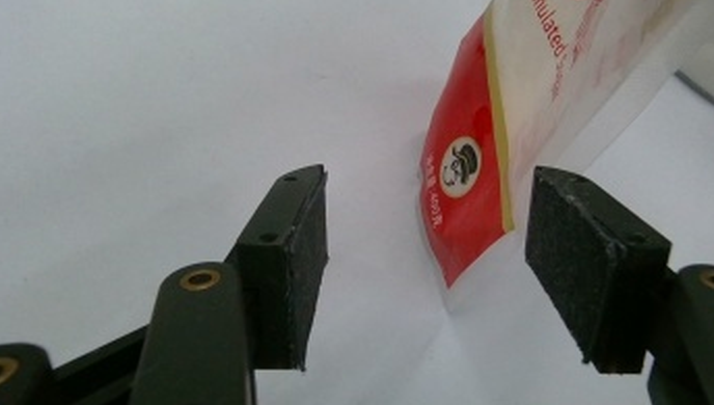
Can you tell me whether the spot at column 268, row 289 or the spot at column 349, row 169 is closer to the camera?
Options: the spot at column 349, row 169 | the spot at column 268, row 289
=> the spot at column 268, row 289
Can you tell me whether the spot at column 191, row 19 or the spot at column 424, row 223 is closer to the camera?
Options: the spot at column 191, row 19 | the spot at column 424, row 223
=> the spot at column 424, row 223
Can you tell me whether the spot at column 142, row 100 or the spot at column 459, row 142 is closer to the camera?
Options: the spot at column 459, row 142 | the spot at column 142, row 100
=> the spot at column 459, row 142
